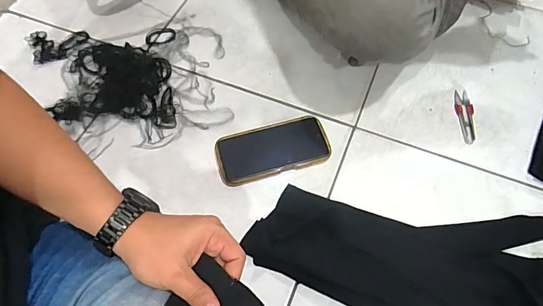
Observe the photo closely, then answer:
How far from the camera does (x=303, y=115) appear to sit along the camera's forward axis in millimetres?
599

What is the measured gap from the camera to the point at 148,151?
577 millimetres

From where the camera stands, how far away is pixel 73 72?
0.646m

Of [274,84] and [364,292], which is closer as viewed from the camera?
[364,292]

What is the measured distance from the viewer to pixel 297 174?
0.550 meters

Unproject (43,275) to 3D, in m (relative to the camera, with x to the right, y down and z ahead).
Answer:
(-0.201, 0.108, 0.328)

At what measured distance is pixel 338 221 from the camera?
511mm

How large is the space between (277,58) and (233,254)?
423 millimetres

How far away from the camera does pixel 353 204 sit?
1.745ft

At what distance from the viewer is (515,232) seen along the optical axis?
19.85 inches

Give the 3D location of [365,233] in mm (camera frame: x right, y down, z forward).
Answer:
(127, 108, 500)

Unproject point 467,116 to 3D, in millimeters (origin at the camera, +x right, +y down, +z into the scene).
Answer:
(317, -59, 600)

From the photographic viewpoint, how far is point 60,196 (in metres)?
0.320

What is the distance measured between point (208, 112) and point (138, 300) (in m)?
0.344

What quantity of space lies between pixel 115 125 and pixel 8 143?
297 millimetres

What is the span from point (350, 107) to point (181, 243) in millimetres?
383

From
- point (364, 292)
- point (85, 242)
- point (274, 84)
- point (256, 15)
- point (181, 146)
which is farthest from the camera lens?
point (256, 15)

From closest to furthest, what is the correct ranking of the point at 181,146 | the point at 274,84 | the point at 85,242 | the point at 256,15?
the point at 85,242, the point at 181,146, the point at 274,84, the point at 256,15

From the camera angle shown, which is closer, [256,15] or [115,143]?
[115,143]

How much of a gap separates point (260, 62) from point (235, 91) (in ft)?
0.245

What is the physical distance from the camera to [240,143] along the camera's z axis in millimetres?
570

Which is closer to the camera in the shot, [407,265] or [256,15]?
[407,265]

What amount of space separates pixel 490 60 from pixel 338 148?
1.075 feet
